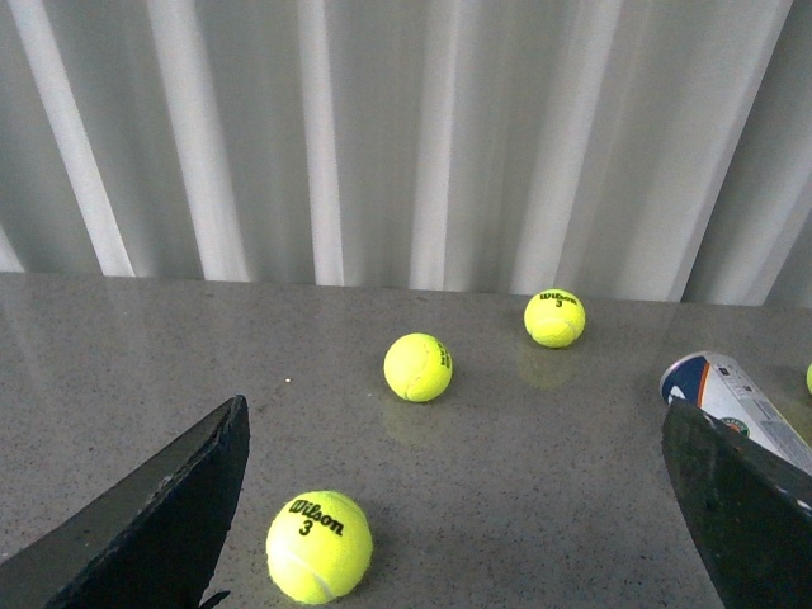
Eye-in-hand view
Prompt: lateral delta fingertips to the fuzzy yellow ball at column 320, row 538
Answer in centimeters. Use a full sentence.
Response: Centering the tool tip on the fuzzy yellow ball at column 320, row 538 calls for a sideways translation of 6.0 centimeters to the left.

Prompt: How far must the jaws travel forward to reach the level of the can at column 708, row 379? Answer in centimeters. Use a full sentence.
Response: Along where the gripper points, the separation between its tips and the can at column 708, row 379 is 26.4 centimeters.

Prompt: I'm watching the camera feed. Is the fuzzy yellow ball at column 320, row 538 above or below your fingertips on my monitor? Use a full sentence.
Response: In the image, the fuzzy yellow ball at column 320, row 538 is below the fingertips.

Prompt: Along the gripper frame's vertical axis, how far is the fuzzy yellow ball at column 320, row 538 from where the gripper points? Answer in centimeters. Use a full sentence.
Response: The TCP, moving up or down in gripper coordinates to center on the fuzzy yellow ball at column 320, row 538, needs to go 20.1 centimeters down.

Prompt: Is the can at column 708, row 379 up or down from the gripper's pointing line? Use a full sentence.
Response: In the gripper's own frame, pointing straight at the can at column 708, row 379 requires the gripper to move down.

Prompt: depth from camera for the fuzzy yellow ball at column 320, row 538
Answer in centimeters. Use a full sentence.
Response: Along the camera's viewing axis, the fuzzy yellow ball at column 320, row 538 is 30.4 centimeters out.

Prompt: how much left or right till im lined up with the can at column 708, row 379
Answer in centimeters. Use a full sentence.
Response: To be in line with the can at column 708, row 379, the fingertips should slide 25.0 centimeters to the right.

